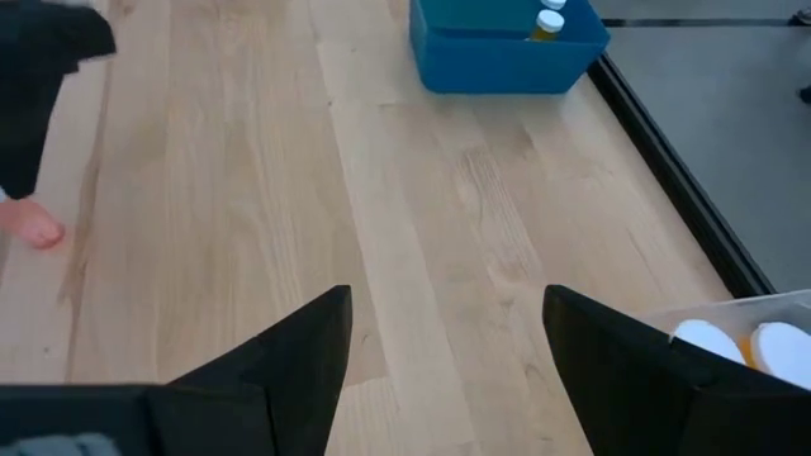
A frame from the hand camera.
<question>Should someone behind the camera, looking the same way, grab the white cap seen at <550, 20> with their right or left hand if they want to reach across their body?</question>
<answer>left</answer>
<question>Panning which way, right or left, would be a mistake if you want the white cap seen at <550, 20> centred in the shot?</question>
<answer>left</answer>
